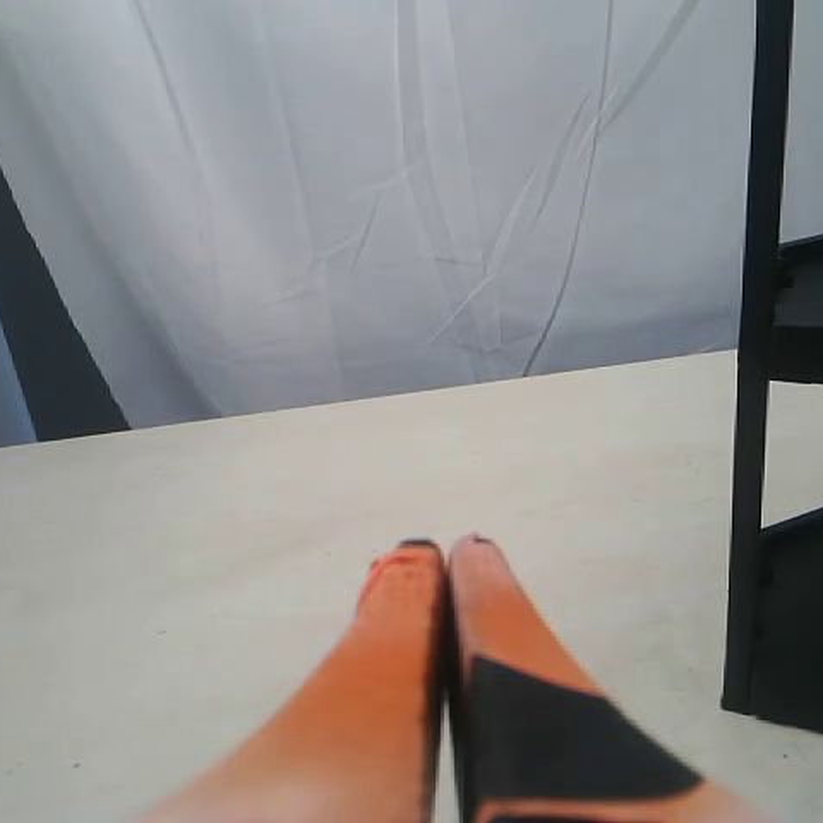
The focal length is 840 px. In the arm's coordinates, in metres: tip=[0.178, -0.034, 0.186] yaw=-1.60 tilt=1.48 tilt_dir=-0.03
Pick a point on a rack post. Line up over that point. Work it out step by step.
Rack post: pixel (758, 343)
Where the gripper would land: below the picture
Gap right in the picture ≈ 0.111 m
Gap up in the picture ≈ 0.183 m
Picture right, in the arm's axes = (cos(yaw), sin(yaw)) = (cos(-1.60), sin(-1.60)) = (-0.029, -1.000)
Picture up, in the arm's axes = (-sin(yaw), cos(yaw)) = (1.000, -0.029)
Move = gap right × picture right + gap up × picture up = 0.111 × (-0.029, -1.000) + 0.183 × (1.000, -0.029) = (0.180, -0.116) m
New position = tip + move = (0.178, -0.034) + (0.180, -0.116) = (0.358, -0.150) m
Distance to move = √(0.180² + (-0.116)²) = 0.214 m
Lined up already (within 0.02 m)? 0.214 ≥ 0.02, so no
